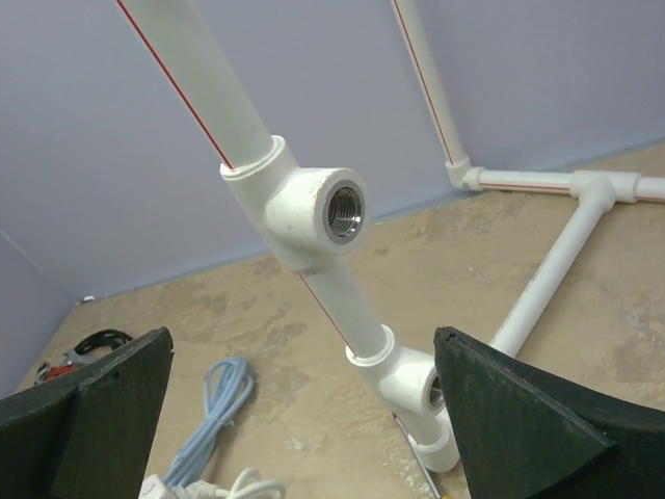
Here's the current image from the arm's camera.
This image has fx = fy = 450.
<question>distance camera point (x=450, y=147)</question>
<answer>625 mm.</answer>
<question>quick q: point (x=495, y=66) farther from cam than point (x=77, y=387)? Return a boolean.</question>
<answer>True</answer>
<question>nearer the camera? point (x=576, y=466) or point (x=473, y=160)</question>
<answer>Point (x=576, y=466).</answer>
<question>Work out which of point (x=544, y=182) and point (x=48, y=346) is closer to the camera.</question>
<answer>Point (x=544, y=182).</answer>
